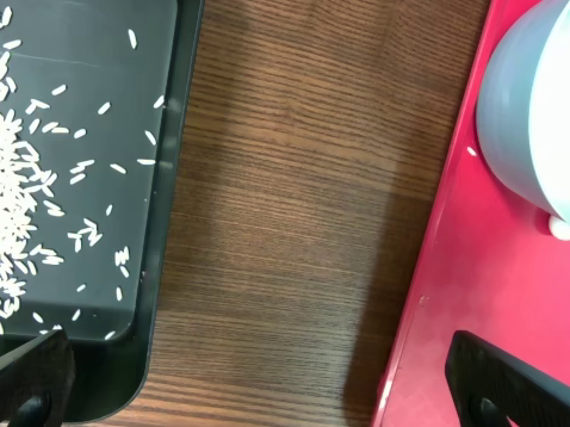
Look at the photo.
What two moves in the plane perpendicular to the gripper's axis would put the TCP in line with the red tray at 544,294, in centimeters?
16.6 right; 7.0 down
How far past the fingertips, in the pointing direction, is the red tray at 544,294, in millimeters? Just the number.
112
